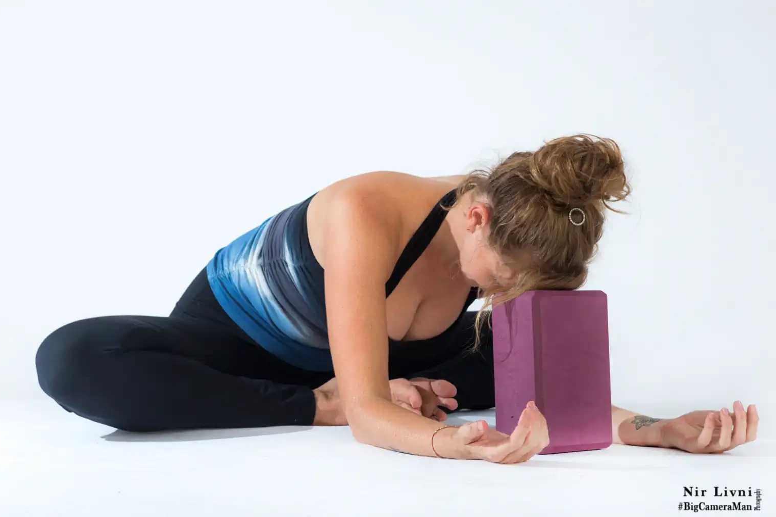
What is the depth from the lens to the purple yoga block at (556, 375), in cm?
151.8
